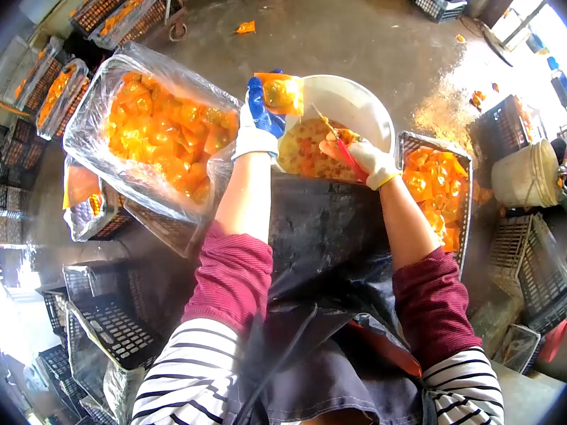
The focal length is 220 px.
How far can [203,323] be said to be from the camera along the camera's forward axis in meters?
0.186

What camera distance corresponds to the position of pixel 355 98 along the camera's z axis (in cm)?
49.0

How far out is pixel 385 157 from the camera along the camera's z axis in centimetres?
34.1

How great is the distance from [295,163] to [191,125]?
1.100 ft

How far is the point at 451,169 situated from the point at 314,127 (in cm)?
47.0

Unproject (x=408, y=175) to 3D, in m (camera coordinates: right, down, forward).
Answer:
(0.369, -0.108, 0.565)

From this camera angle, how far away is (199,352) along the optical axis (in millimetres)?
158

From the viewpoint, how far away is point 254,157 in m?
0.322

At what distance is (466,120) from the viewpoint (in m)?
0.739

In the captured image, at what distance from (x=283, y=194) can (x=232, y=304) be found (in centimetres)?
20.3

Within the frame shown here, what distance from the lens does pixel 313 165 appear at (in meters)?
0.659

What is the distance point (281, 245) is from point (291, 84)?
0.288 m

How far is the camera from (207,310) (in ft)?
0.650

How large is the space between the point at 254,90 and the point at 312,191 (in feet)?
0.670

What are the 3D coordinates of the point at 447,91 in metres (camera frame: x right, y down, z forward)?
(0.856, -0.625, 0.764)

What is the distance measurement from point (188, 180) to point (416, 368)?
601 millimetres

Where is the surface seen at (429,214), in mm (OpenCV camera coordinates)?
(443, 9, 557)

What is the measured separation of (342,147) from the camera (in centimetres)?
36.4
